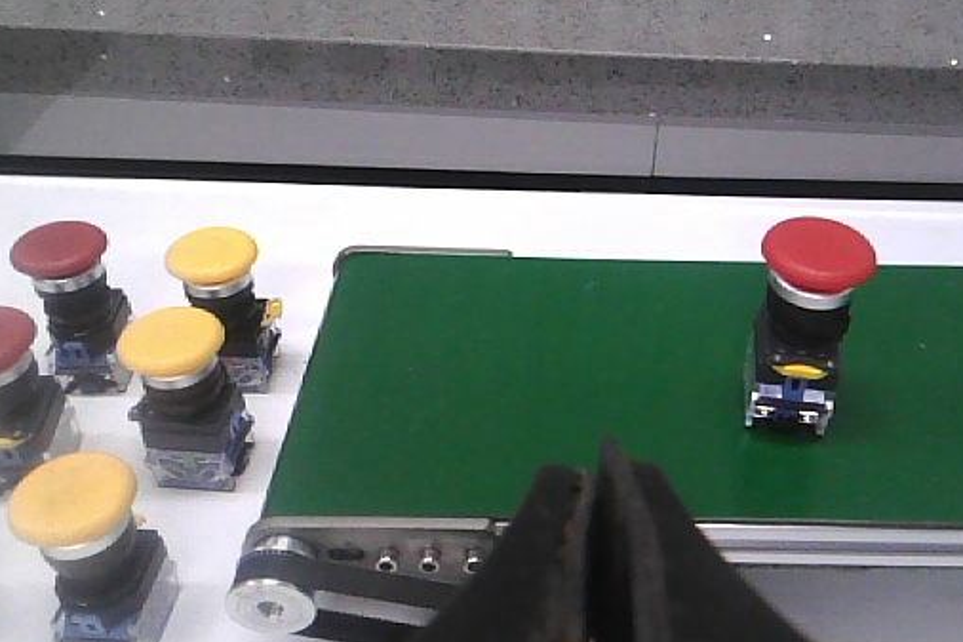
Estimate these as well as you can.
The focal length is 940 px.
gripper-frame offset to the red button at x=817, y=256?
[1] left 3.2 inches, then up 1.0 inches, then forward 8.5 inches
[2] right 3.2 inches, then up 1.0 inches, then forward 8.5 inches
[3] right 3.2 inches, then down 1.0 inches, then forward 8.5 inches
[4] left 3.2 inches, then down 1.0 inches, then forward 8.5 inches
[3] right 3.2 inches, then down 1.0 inches, then forward 8.5 inches
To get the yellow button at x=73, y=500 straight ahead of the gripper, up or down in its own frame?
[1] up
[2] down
[2] down
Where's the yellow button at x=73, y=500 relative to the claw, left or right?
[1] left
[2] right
[1] left
